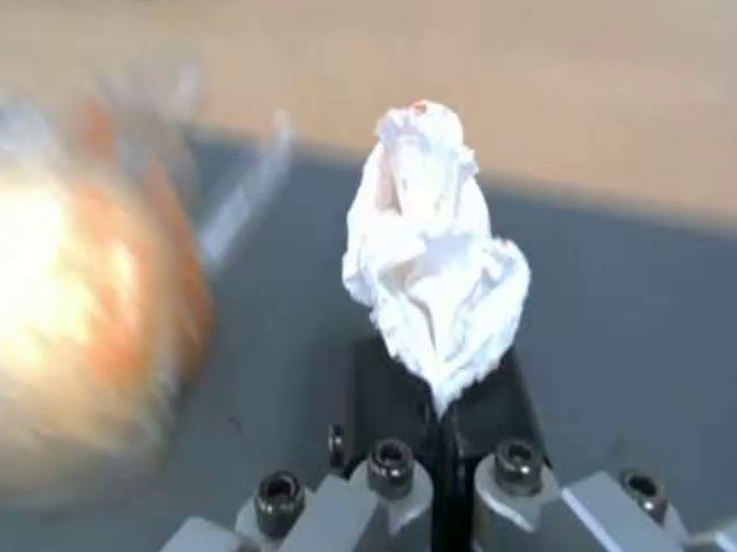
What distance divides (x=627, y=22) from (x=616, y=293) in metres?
0.25

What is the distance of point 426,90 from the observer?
365 millimetres

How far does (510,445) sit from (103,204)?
0.13 meters

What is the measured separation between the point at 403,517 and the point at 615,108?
32.1 centimetres

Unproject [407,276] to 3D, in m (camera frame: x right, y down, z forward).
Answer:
(0.008, 0.000, 0.119)

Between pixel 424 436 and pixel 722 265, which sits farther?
pixel 722 265

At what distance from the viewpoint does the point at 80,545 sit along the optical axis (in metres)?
0.16

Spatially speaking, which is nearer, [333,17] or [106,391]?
[106,391]

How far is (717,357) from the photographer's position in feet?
0.70

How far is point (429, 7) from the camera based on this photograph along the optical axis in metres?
0.47

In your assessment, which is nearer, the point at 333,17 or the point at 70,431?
the point at 70,431

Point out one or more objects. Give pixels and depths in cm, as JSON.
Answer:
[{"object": "crumpled white tissue", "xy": [431, 255], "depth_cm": 11.8}]

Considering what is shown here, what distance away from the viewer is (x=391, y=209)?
0.422 ft

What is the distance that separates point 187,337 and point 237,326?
0.04 m

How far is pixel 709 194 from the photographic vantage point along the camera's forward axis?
289 millimetres

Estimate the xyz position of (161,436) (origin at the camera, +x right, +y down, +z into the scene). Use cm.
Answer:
(-6.9, 4.0, 18.4)

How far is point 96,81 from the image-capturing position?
37.8cm

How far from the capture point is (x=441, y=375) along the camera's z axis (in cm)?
11.1
